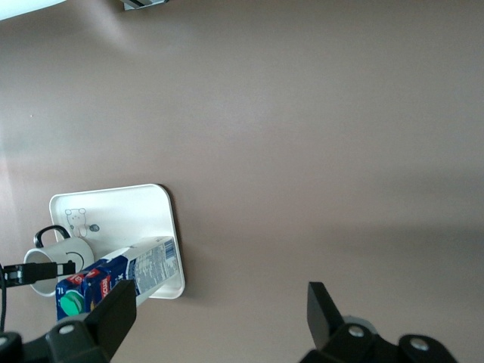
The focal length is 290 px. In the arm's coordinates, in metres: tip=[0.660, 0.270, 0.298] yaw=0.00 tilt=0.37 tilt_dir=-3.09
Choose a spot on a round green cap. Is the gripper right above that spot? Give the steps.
Round green cap: pixel (71, 302)
Spot straight below the gripper: (305, 196)
Gap right in the image ≈ -0.259 m
Gap up in the image ≈ -0.115 m
Image right, in the arm's axes = (cos(yaw), sin(yaw)) = (cos(0.00), sin(0.00)) = (1.000, 0.000)
Image up, in the arm's axes = (-sin(yaw), cos(yaw)) = (0.000, 1.000)
Move = gap right * image right + gap up * image up = -0.259 * (1.000, 0.000) + (-0.115) * (0.000, 1.000) = (-0.259, -0.115) m
Goal = tip + move = (0.660, 0.270) + (-0.259, -0.115) = (0.401, 0.155) m
Distance to move = sqrt((-0.259)^2 + (-0.115)^2) = 0.283 m
Lined up (within 0.02 m)? 0.283 >= 0.02, so no
